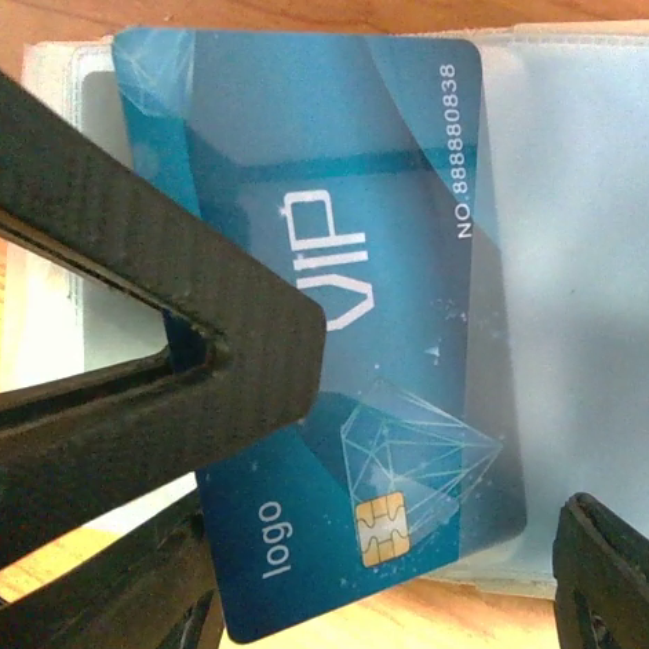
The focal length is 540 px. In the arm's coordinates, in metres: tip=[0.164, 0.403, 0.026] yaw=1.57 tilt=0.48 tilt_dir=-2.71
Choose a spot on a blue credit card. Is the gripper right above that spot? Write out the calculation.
Blue credit card: pixel (324, 150)
Spot straight below the gripper: (400, 511)
Error right in the image ≈ -0.007 m
Error up in the image ≈ 0.059 m
Image right, in the arm's axes = (cos(yaw), sin(yaw)) = (cos(1.57), sin(1.57)) = (0.001, 1.000)
Image up, in the arm's axes = (-sin(yaw), cos(yaw)) = (-1.000, 0.001)
Move = error right × image right + error up × image up = -0.007 × (0.001, 1.000) + 0.059 × (-1.000, 0.001) = (-0.059, -0.007) m
New position = tip + move = (0.164, 0.403) + (-0.059, -0.007) = (0.105, 0.396) m
Distance to move = √((-0.059)² + (-0.007)²) = 0.059 m
Lined up (within 0.02 m)? 0.059 ≥ 0.02, so no
